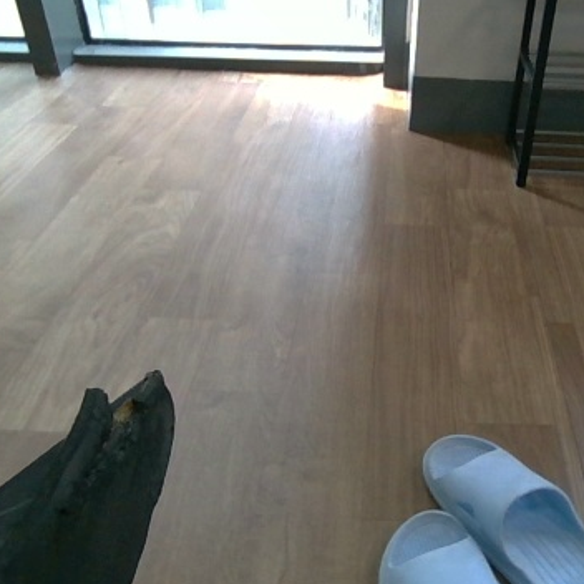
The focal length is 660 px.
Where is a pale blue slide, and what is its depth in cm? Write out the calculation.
Pixel: (521, 521)
Opposite edges: (501, 571), (571, 508)
Apparent size = √((571 - 501)² + (571 - 508)²) = 94 px
True size ≈ 9.0 cm
Depth = focal length · true size / apparent size = 660 · 9.0 / 94 = 63.2 cm
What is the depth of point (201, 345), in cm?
86.3
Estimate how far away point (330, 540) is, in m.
0.655
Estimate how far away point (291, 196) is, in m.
1.194
